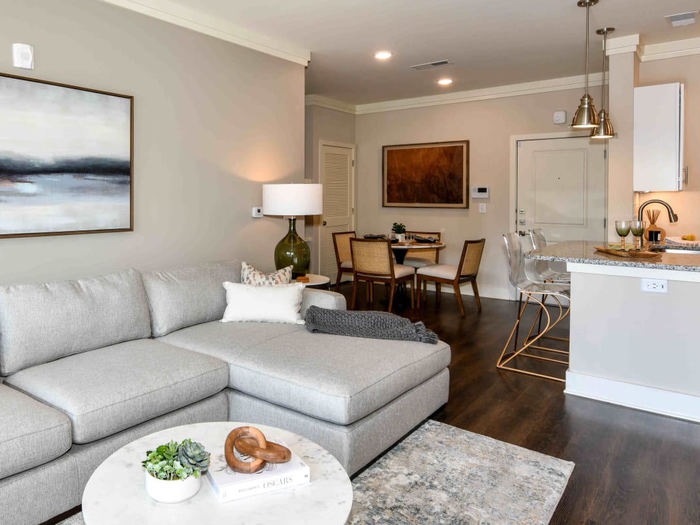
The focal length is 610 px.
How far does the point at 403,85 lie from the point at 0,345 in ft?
16.8

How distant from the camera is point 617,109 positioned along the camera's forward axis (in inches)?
206

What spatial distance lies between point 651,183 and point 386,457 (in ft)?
11.3

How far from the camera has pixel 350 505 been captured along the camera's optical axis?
1.62 m

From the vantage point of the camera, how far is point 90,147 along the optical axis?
10.4 ft

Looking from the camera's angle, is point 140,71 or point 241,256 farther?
point 241,256

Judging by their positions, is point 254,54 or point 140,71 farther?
point 254,54

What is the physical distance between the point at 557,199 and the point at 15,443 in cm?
606

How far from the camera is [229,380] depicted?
278 centimetres

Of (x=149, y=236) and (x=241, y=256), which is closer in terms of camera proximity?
(x=149, y=236)

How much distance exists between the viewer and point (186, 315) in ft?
10.8

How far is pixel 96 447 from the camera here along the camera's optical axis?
213cm

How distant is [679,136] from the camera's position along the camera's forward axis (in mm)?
5042

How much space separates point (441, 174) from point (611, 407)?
4156mm

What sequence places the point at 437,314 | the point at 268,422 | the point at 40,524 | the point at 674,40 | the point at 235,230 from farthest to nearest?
1. the point at 437,314
2. the point at 674,40
3. the point at 235,230
4. the point at 268,422
5. the point at 40,524

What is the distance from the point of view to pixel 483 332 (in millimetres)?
5466

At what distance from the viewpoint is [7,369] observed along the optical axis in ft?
7.90

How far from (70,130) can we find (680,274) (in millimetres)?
3260

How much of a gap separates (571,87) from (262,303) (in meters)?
4.48

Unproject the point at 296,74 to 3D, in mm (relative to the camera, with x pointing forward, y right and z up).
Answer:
(4848, -442, 1482)

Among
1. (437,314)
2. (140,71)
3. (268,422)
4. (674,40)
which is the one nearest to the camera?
(268,422)

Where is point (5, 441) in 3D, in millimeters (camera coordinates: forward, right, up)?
(1808, -1106, -582)

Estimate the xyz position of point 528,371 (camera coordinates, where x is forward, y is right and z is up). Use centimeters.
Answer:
(429, 111, -71)
